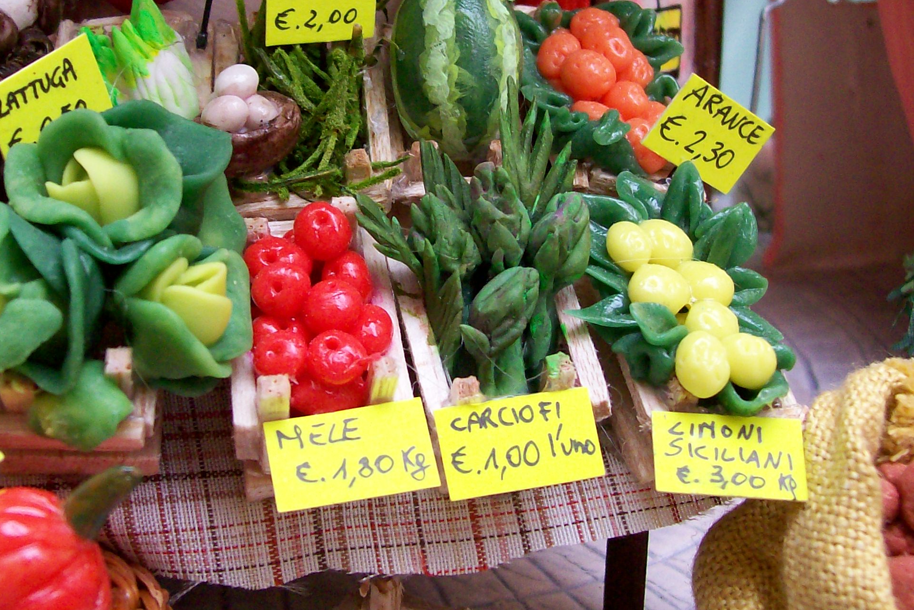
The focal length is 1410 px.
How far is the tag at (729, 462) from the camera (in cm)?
21.3
